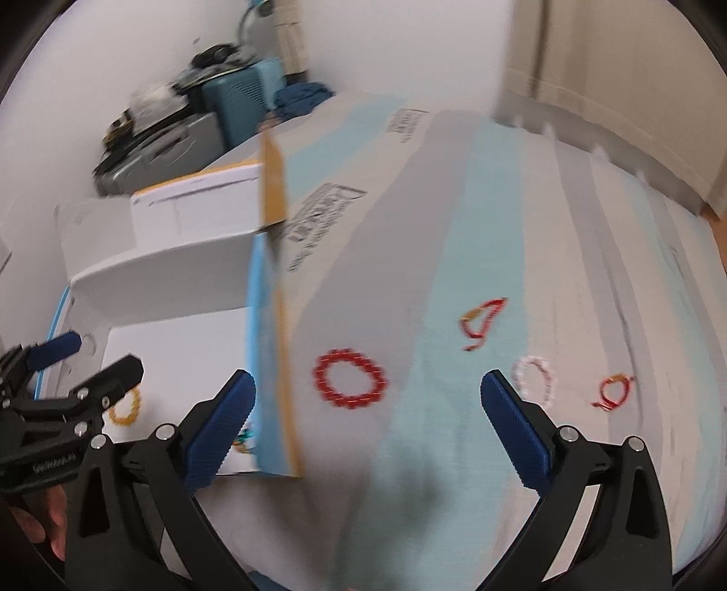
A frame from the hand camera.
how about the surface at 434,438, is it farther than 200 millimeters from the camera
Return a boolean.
True

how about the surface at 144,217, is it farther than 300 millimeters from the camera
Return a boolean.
True

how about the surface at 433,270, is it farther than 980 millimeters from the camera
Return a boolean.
False

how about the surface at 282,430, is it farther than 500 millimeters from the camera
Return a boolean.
False

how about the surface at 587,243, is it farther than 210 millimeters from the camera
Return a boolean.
True

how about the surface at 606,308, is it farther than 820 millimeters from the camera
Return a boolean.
False

